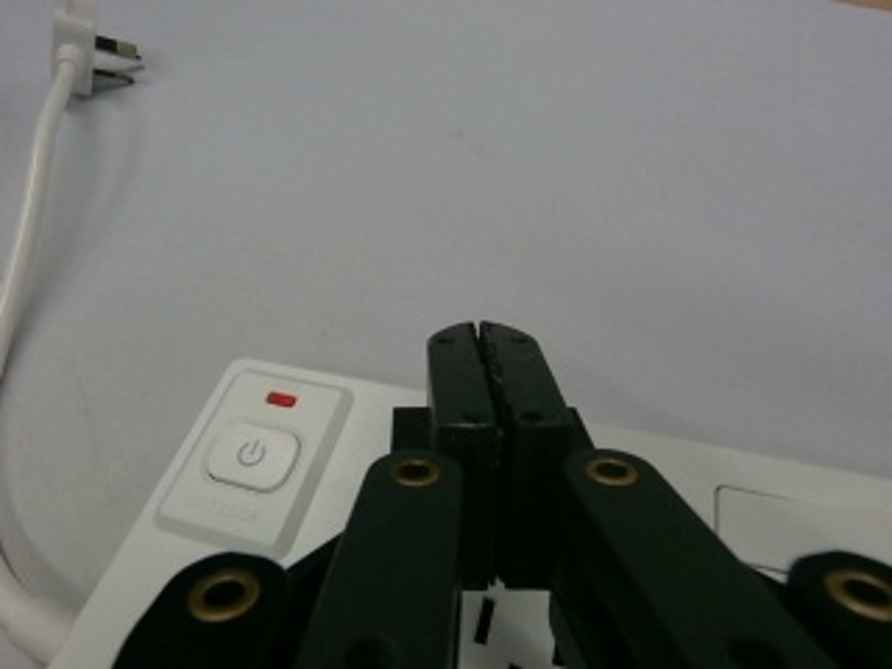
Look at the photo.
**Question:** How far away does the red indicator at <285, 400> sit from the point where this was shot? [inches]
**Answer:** 5.0 inches from the camera.

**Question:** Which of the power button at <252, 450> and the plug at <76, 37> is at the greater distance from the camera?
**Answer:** It would be the plug.

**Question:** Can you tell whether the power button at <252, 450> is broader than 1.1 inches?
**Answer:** Nope

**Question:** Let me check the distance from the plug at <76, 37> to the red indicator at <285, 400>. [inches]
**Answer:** Just about 9.1 inches.

